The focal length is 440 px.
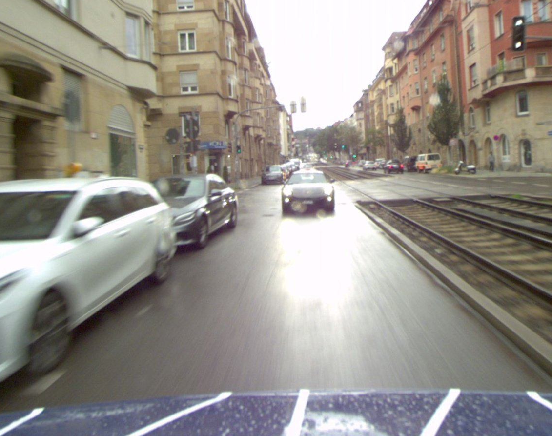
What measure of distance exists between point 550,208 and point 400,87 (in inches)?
2592

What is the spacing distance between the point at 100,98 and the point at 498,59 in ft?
109

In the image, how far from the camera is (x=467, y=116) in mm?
43344

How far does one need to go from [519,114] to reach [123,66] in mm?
30129

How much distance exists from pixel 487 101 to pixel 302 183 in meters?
29.7

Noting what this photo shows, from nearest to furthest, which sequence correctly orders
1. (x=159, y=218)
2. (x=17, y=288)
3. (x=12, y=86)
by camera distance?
(x=17, y=288) < (x=159, y=218) < (x=12, y=86)

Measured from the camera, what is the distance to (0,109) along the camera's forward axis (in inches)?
377

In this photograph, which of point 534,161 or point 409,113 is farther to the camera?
point 409,113

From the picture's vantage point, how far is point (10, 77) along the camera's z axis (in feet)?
33.4

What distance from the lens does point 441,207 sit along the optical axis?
50.8ft

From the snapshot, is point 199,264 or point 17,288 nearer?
point 17,288

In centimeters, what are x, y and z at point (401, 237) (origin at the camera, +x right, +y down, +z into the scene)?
(283, 41, 975)

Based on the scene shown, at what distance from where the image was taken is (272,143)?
77605 mm

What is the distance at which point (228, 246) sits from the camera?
31.1 ft

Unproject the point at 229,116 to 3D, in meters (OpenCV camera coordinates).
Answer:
(-3.81, -8.75, 37.72)

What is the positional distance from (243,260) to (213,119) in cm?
2750

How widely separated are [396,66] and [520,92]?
46446mm

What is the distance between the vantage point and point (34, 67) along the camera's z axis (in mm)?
10512

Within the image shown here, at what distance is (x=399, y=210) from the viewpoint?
15876 millimetres

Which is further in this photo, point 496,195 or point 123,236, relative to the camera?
point 496,195

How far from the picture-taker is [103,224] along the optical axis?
16.3 ft

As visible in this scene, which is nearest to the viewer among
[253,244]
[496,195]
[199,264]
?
[199,264]

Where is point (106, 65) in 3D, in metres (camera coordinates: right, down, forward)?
(-5.64, -5.17, 14.96)
